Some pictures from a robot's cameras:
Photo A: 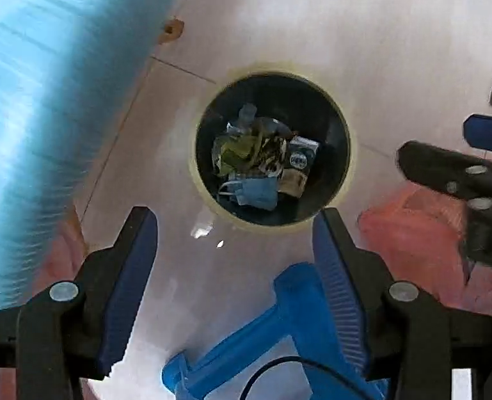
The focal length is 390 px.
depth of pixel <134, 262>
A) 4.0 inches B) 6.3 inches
A

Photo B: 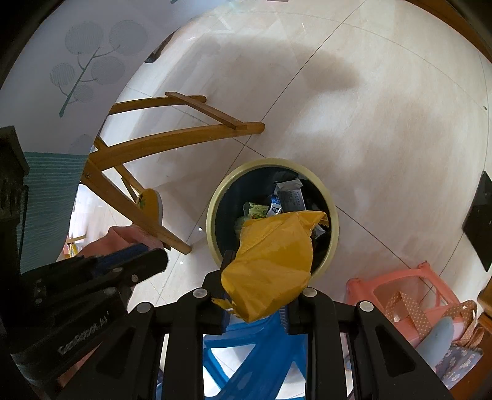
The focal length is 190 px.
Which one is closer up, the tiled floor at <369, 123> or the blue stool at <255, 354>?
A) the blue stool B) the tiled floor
A

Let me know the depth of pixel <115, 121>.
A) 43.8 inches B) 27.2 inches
A

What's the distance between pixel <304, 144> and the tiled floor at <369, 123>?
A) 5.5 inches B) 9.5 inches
B

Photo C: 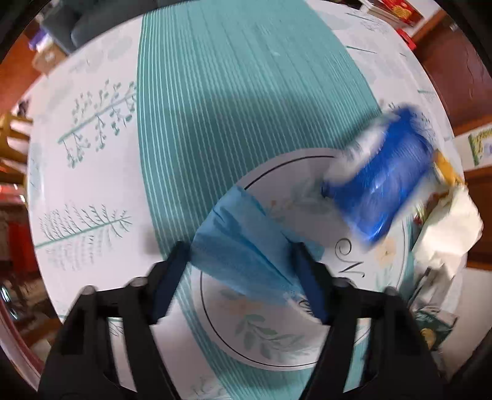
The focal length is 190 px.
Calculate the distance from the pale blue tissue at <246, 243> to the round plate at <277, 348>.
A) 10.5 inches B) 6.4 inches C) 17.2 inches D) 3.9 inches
D

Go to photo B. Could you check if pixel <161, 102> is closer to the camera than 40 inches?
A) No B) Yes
B

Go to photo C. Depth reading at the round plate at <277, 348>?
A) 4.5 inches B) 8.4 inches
A

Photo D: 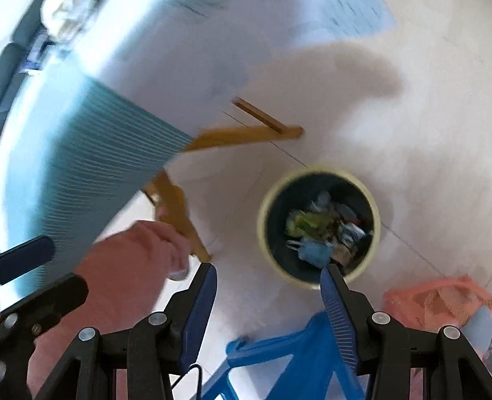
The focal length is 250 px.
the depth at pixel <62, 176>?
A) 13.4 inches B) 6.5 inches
B

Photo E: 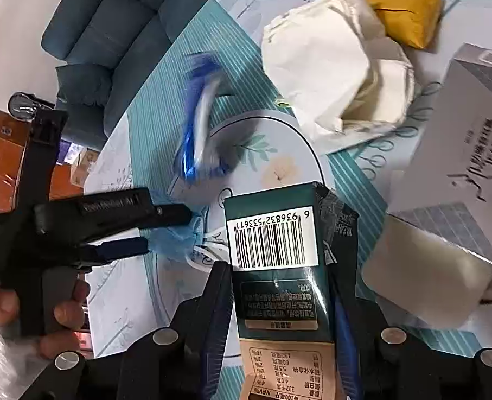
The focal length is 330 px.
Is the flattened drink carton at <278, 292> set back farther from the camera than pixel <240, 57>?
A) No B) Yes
A

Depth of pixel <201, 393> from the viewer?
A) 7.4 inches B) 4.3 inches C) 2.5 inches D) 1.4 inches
C

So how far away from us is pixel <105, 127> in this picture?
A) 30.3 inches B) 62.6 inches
B

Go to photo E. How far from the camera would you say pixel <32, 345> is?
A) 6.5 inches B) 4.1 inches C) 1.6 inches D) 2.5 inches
A

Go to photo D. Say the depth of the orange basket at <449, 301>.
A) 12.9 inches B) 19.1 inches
A

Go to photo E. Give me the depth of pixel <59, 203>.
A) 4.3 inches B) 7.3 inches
B

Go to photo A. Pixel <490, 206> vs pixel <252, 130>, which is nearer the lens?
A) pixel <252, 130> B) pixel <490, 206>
B

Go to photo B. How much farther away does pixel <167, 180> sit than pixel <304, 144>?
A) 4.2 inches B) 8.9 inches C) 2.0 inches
B

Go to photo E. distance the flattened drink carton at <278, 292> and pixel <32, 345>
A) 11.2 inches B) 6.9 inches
B

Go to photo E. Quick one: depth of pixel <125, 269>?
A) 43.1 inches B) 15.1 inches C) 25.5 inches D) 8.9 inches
B

